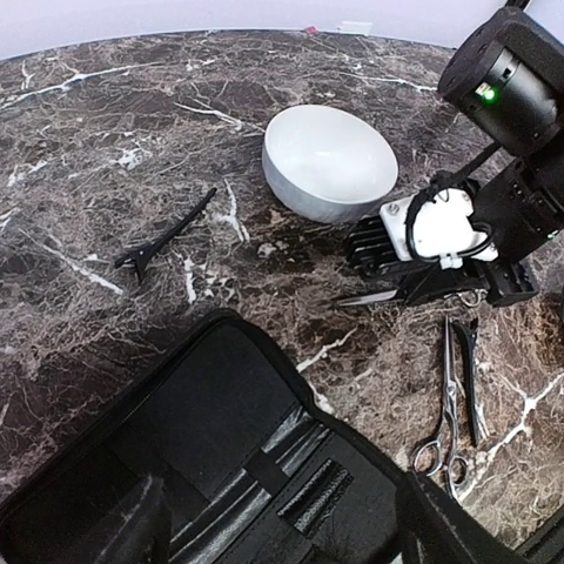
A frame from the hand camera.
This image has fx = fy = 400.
If the image were rotated by two quarter turns, would the scissors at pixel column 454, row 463 sit on the left or right?
left
Suppose a camera move to centre the scissors is too small. Which side of centre will the scissors still be on, right or left?
right
